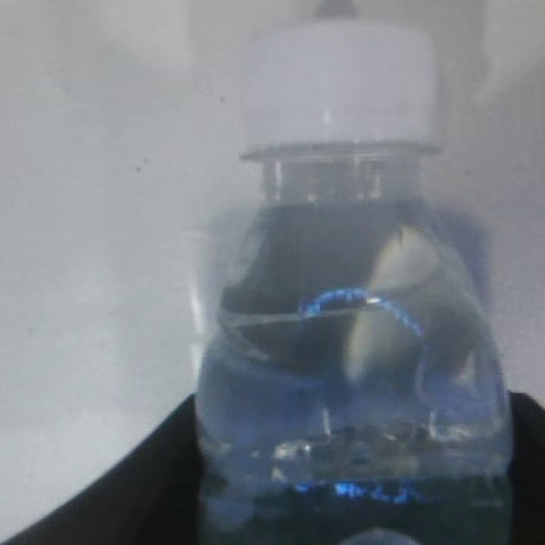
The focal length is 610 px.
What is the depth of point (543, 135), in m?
0.13
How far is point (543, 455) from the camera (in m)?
0.09
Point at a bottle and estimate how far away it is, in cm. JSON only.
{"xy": [353, 401], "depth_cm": 9.1}
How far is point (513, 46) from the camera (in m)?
0.13
